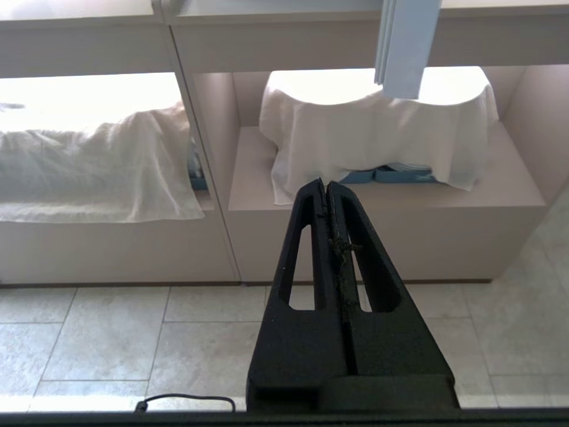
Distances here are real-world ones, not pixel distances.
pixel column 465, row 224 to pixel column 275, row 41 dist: 28.1 in.
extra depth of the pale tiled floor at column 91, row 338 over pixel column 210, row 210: 8.9 in.
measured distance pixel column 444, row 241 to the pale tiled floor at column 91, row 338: 44.6 in.
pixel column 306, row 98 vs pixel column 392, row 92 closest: Pixel column 392, row 92.
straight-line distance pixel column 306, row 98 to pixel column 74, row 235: 29.9 in.
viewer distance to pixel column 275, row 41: 25.3 in.
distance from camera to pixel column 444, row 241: 43.0 in.
